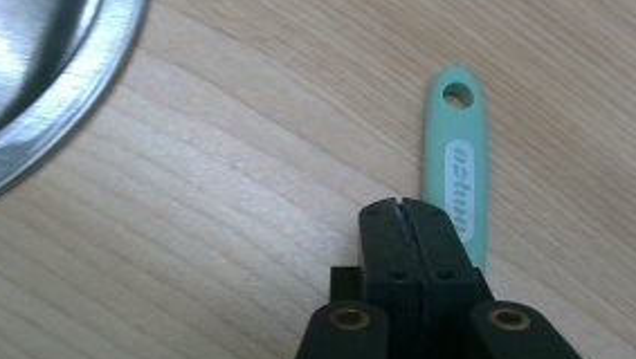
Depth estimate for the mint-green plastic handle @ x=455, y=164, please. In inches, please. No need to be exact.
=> 4 in
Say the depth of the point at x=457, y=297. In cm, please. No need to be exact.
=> 7 cm
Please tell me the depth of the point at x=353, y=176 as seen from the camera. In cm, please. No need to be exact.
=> 12 cm
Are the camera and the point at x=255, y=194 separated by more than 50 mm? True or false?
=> True
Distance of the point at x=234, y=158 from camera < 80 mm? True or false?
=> False
